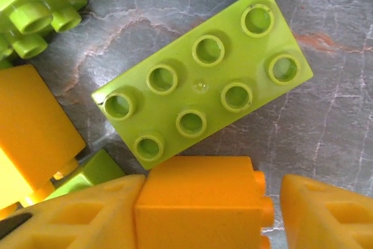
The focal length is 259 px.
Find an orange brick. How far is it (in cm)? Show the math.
Position in the image: (195, 193)
Opposite edges: (136, 203), (264, 203)
Apparent size = 264 - 136 = 128 px
Real size ~ 3.7 cm
Depth = focal length * real size / apparent size = 259 * 3.7 / 128 = 7.5 cm
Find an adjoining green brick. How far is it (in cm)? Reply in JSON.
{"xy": [205, 75], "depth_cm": 7.8}
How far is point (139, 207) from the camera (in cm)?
7.3
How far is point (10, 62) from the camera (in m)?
0.098
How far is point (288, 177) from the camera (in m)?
0.087
